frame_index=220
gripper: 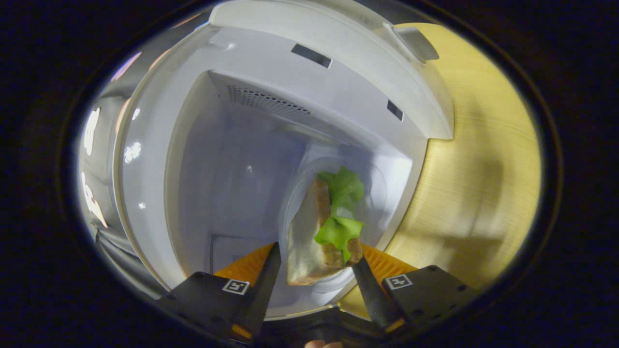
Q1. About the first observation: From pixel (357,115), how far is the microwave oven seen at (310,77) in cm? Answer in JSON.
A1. {"value_cm": 4.0}

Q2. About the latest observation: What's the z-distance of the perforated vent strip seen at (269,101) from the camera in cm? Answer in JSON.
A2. {"value_cm": 8.8}

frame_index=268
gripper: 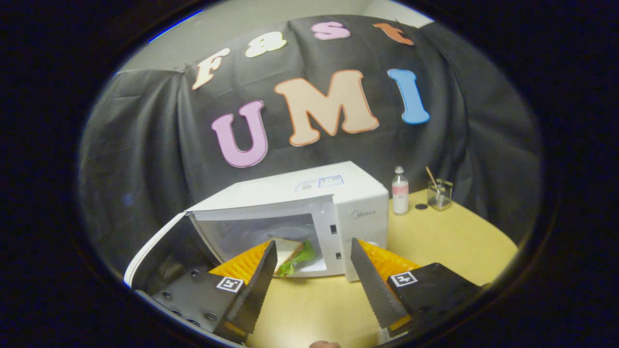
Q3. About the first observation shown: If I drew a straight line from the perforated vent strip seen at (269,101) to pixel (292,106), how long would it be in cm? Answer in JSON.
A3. {"value_cm": 1.7}

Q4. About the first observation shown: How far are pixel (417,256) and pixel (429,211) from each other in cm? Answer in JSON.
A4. {"value_cm": 6.2}

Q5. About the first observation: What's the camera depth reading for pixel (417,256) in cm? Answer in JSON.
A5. {"value_cm": 12.6}

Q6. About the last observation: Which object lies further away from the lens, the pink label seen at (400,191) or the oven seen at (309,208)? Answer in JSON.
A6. {"value": "pink label"}

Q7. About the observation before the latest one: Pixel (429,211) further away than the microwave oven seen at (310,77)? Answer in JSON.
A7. {"value": true}

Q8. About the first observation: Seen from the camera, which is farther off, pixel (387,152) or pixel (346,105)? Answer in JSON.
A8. {"value": "pixel (387,152)"}

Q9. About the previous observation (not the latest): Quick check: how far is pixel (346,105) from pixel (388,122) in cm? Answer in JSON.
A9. {"value_cm": 4.2}

